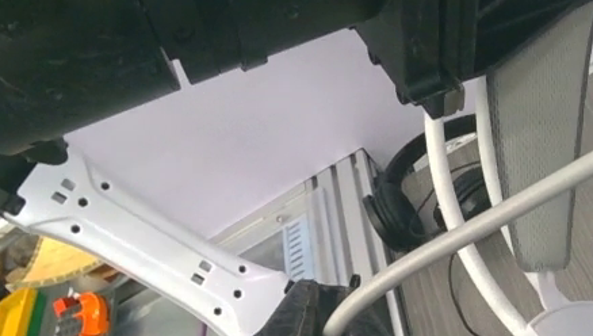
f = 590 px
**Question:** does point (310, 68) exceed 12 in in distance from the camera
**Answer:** yes

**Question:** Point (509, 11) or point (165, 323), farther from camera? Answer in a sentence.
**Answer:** That's point (165, 323).

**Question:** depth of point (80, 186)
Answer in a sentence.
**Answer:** Its depth is about 15.5 in.

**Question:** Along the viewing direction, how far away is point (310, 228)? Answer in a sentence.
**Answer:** The depth is 27.9 in.

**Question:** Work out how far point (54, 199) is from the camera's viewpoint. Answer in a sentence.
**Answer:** It's 15.1 in away.

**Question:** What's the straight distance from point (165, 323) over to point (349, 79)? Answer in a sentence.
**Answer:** It comes to 15.6 in.

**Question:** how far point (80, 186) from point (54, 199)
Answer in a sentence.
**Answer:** My estimate is 0.7 in.

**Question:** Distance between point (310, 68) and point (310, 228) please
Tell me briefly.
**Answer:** Roughly 7.4 in in a straight line.

